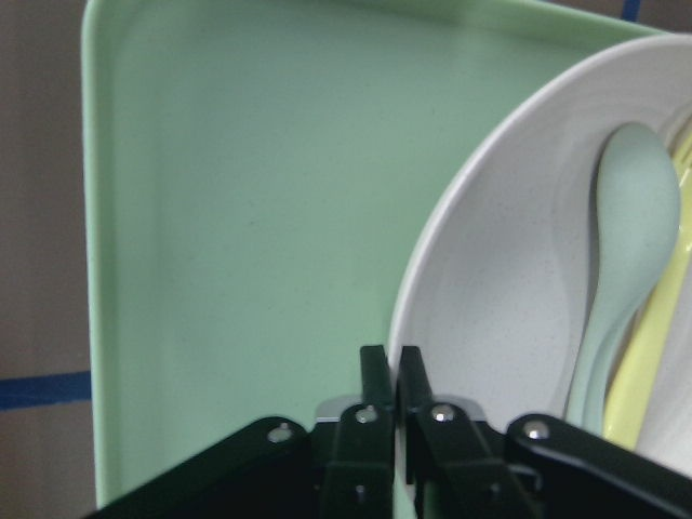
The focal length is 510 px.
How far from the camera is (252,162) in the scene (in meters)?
0.17

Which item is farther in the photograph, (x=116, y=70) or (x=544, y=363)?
(x=544, y=363)

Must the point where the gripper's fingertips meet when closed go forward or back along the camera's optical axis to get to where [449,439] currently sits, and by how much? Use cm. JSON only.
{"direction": "back", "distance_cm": 5.6}

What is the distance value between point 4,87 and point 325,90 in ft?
0.31

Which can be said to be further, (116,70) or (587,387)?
(587,387)

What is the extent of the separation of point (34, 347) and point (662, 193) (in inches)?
8.89

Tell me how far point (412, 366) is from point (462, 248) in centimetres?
5.1

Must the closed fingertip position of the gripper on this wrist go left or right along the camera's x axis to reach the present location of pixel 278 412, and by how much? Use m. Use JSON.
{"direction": "left", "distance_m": 0.040}

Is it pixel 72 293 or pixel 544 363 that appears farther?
pixel 544 363

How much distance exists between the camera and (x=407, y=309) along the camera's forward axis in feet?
0.49

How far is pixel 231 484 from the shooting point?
0.09m

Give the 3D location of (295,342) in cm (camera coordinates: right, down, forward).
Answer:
(-2.2, 3.2, 18.9)

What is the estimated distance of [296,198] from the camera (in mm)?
180

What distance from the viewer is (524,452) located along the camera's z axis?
0.333ft

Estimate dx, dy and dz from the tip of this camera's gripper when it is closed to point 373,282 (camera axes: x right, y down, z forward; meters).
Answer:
(-0.004, -0.029, 0.038)

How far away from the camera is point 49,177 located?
14.9 cm

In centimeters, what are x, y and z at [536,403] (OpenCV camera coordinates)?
(7.4, 6.0, 20.6)

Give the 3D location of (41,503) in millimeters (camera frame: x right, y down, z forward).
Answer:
(-103, 81, 165)

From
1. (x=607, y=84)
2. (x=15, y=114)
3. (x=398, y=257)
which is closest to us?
(x=15, y=114)

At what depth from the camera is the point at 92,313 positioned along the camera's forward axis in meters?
0.15

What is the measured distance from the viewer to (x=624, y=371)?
0.22 metres

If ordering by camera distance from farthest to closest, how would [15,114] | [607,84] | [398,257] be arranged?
[398,257], [607,84], [15,114]

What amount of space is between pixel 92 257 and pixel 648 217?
0.20m

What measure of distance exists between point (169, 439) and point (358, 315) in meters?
0.08

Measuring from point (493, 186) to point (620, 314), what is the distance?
8.6 cm

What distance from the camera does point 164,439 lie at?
0.18 meters

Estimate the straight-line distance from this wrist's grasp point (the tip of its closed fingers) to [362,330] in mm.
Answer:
42
